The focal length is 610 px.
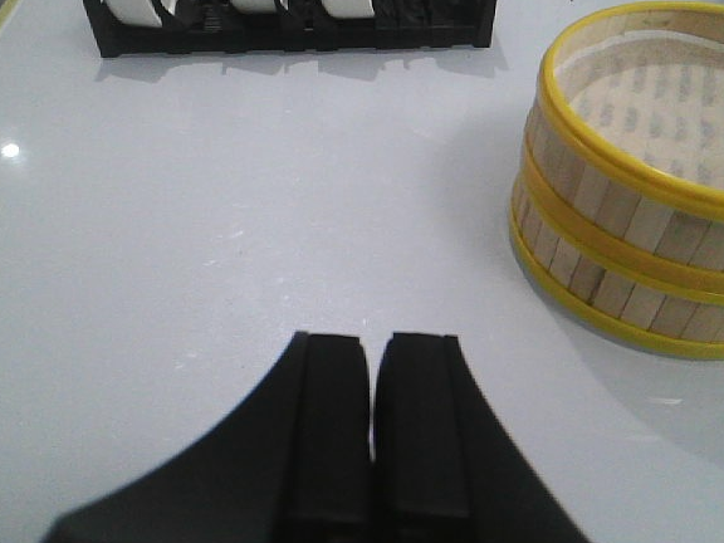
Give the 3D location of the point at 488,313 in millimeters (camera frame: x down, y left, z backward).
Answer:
(28, -86, -417)

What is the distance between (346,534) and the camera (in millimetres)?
74

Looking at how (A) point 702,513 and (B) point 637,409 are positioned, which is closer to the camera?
(A) point 702,513

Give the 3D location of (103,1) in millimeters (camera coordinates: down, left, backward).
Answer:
(-264, 253, -601)

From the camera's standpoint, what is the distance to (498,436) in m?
0.088

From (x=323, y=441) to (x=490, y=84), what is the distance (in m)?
0.566

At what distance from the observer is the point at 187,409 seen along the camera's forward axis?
37.3cm

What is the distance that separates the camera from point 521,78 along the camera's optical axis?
60.2 cm

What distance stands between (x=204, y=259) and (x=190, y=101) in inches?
8.09

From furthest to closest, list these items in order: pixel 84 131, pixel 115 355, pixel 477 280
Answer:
pixel 84 131
pixel 477 280
pixel 115 355

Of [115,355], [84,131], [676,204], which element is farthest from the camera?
[84,131]

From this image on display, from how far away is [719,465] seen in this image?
0.348 metres

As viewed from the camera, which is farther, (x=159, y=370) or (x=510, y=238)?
(x=510, y=238)

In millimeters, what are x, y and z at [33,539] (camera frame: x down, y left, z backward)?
(136, 167, -327)

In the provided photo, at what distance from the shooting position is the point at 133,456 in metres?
0.356

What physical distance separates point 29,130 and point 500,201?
418 millimetres

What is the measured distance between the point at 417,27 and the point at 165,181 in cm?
30.3

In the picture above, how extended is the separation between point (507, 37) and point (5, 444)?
1.906ft

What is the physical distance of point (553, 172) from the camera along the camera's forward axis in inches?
14.83

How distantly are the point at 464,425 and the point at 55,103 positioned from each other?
0.601 metres

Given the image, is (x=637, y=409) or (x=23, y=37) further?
(x=23, y=37)

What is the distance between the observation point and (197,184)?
1.658 feet

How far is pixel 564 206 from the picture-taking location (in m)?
0.376
